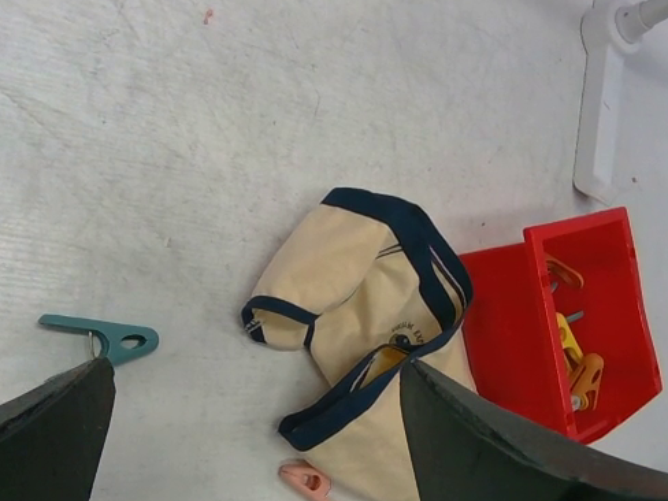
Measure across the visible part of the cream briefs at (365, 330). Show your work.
Actual span ≈ 15.5 cm
Opposite edges: (311, 463), (417, 207)
Apparent span = √((417 - 311)² + (463 - 207)²) = 277 px
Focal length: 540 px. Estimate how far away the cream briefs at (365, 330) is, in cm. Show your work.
Depth = focal length × actual span / apparent span = 540 × 15.5 / 277 = 30.2 cm
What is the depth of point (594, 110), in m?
0.50
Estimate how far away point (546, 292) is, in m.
0.33
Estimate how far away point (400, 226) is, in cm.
30.0
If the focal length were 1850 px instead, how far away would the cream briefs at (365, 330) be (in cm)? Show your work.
Depth = focal length × actual span / apparent span = 1850 × 15.5 / 277 = 103.5 cm
